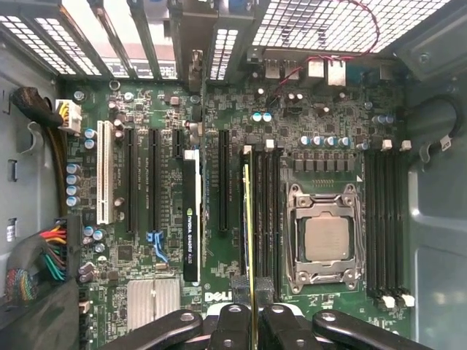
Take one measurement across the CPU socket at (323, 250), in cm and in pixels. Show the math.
True span ≈ 8.4 cm
Endpoints: (320, 194), (326, 282)
Span in pixels = √((326 - 320)² + (282 - 194)²) = 88 px
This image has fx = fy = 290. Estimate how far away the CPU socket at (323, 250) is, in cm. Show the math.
Depth = focal length · true span / span in pixels = 290 · 8.4 / 88 = 27.7 cm
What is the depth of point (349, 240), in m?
0.275
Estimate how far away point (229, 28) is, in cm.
17.0
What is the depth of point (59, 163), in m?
0.239
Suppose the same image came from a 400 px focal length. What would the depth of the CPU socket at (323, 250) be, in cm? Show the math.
Depth = focal length · true span / span in pixels = 400 · 8.4 / 88 = 38.2 cm
